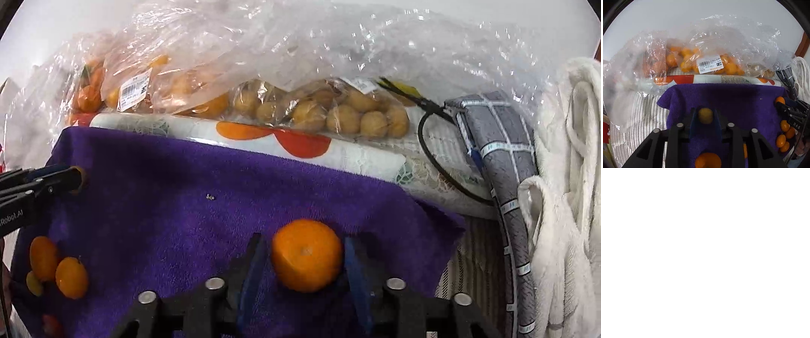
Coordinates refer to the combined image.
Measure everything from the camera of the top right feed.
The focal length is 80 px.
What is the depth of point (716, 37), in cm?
16.0
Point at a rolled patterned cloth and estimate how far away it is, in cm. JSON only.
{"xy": [706, 78], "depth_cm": 14.9}
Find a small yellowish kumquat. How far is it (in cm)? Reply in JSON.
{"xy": [705, 115], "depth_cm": 11.0}
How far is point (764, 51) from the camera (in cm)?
17.0
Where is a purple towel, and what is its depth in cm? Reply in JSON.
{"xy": [732, 101], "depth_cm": 15.1}
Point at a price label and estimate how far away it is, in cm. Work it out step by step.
Pixel: (711, 64)
Edges: (697, 67), (721, 60)
Apparent span = √((721 - 697)² + (67 - 60)²) = 25 px
Real span ≈ 5.8 cm
Distance from the camera = focal length × real span / apparent span = 80 × 5.8 / 25 = 18.6 cm
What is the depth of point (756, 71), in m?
0.184
